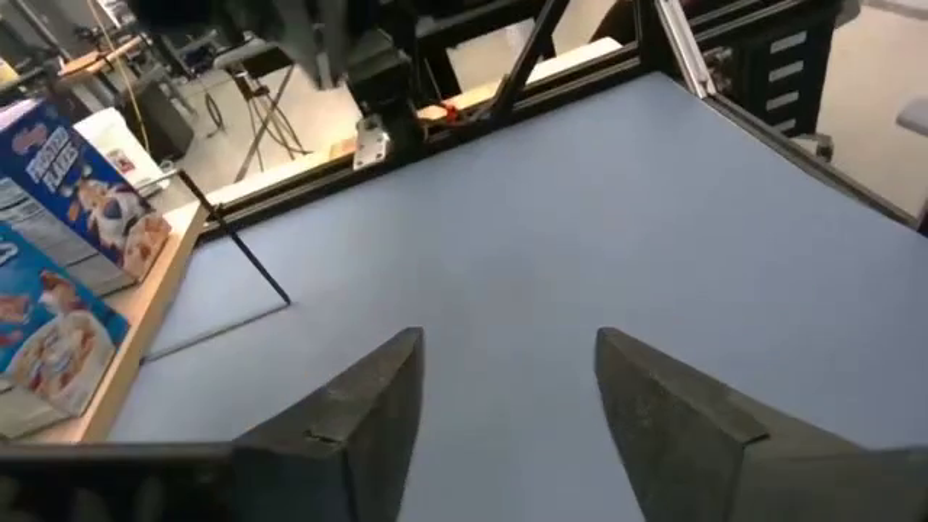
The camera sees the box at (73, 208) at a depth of 31 centimetres.
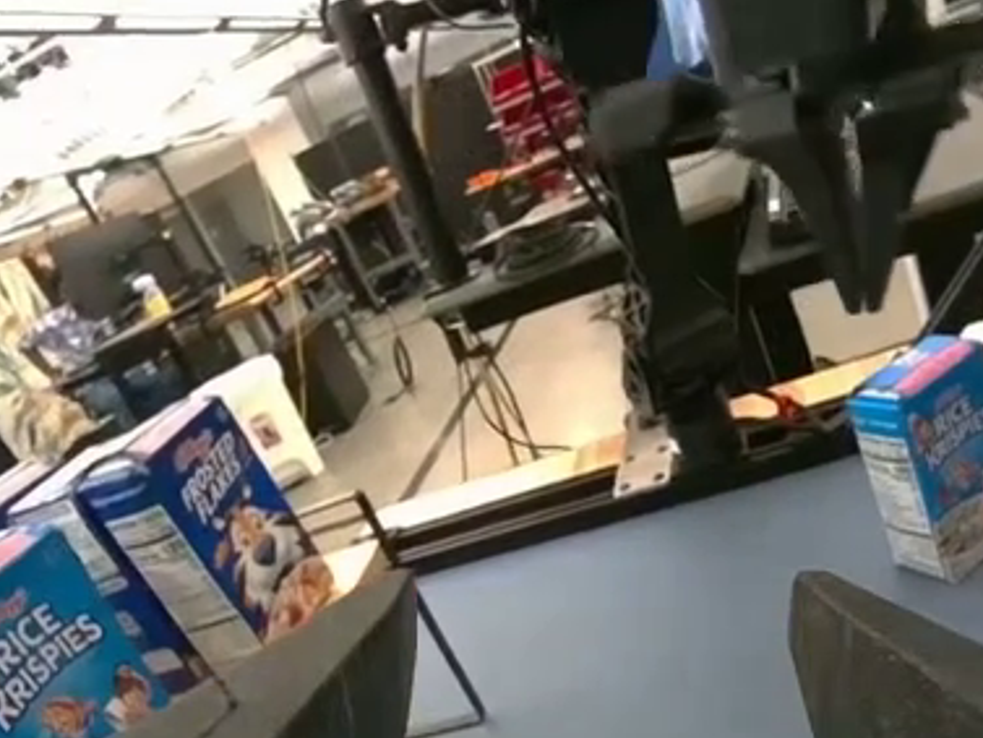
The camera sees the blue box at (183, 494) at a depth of 38 centimetres.
